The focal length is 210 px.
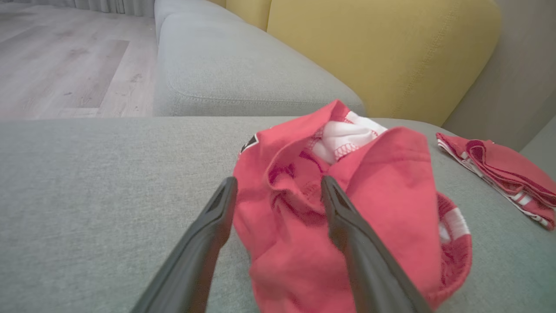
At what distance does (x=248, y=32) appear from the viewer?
2.995ft

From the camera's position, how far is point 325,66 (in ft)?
2.83

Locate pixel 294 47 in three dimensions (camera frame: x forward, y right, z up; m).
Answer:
(1.067, 0.082, 0.599)

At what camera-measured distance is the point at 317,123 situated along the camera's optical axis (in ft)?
0.44

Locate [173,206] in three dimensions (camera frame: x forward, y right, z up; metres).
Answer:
(0.154, -0.076, -0.030)

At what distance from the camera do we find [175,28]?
31.29 inches

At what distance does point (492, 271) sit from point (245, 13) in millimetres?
1944

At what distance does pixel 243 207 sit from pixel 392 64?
2.235 feet

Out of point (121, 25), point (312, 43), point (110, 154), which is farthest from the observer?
point (121, 25)

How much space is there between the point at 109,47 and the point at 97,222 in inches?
77.14

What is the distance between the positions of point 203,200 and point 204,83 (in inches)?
14.12

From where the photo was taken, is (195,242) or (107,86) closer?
(195,242)

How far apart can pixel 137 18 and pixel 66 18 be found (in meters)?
0.70

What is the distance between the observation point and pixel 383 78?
0.64 metres

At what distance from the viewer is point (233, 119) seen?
0.30 meters

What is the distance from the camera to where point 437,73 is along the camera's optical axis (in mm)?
563

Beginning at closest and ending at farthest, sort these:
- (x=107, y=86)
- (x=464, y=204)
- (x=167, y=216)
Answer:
1. (x=167, y=216)
2. (x=464, y=204)
3. (x=107, y=86)

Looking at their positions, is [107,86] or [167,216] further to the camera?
[107,86]

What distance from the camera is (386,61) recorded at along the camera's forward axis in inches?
24.39

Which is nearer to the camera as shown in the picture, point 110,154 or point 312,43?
point 110,154

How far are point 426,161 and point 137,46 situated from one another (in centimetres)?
212.9

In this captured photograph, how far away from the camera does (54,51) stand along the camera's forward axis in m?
1.24

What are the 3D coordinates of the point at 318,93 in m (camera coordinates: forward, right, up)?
(0.549, 0.105, 0.187)
